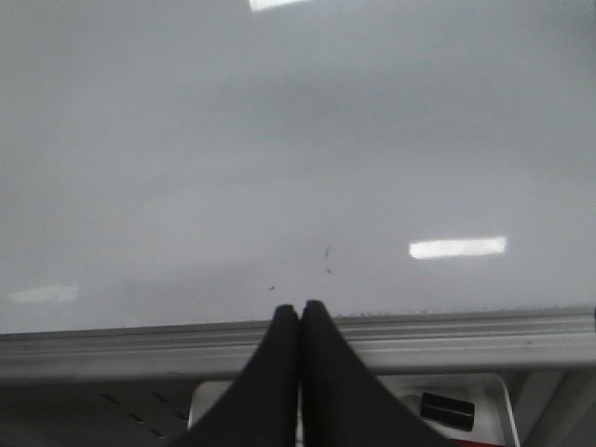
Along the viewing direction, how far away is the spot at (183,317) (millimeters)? 177
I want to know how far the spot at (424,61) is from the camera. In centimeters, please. 16
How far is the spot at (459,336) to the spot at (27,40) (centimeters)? 20
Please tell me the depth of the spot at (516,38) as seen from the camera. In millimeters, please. 160
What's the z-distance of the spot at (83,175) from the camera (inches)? 7
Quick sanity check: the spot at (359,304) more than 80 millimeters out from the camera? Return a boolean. True
